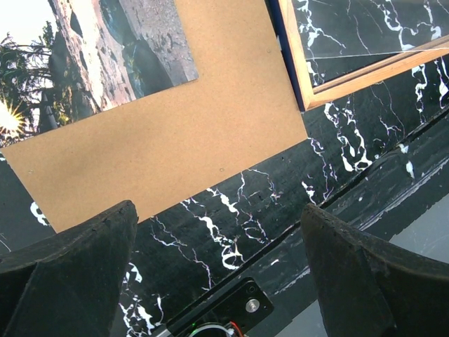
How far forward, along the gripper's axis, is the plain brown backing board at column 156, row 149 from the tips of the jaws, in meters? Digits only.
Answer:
0.145
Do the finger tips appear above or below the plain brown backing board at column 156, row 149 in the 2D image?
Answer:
below
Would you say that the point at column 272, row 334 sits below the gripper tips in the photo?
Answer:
yes
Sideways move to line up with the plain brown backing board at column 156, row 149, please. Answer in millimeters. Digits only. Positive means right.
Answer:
-68
